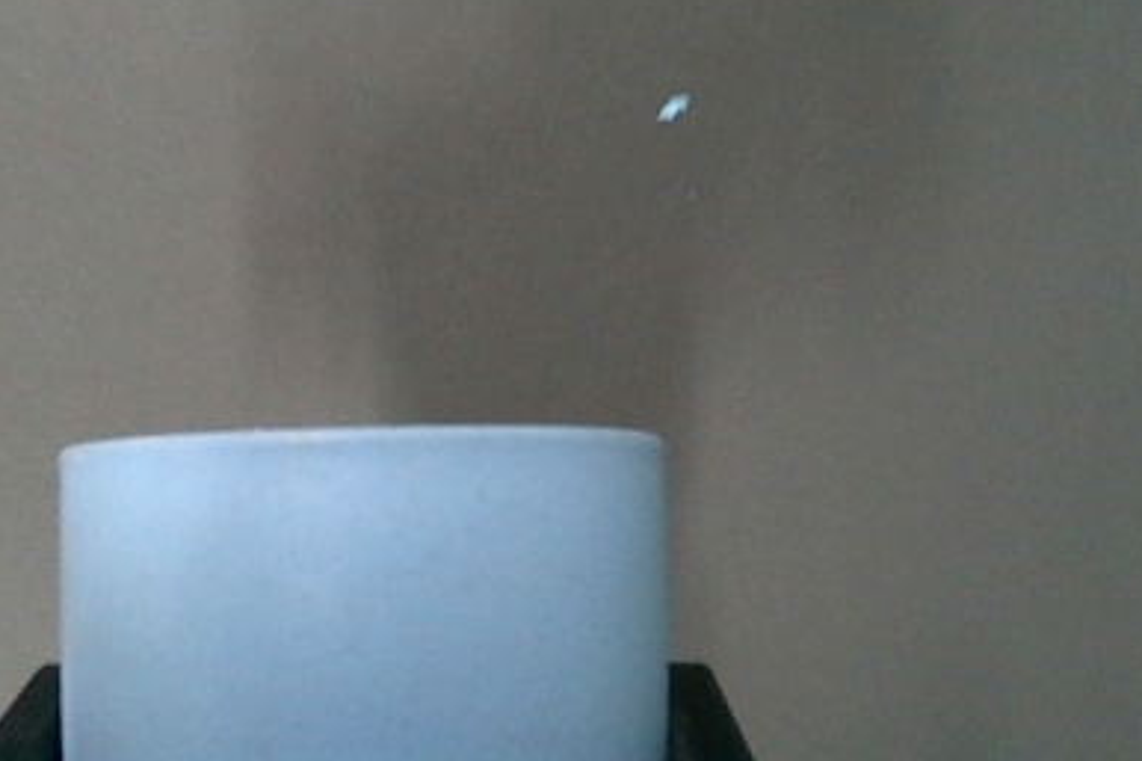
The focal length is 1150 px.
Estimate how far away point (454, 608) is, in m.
0.108
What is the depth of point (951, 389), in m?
0.272
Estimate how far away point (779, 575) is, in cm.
27.0
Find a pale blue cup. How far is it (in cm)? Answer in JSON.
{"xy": [371, 652], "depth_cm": 10.7}
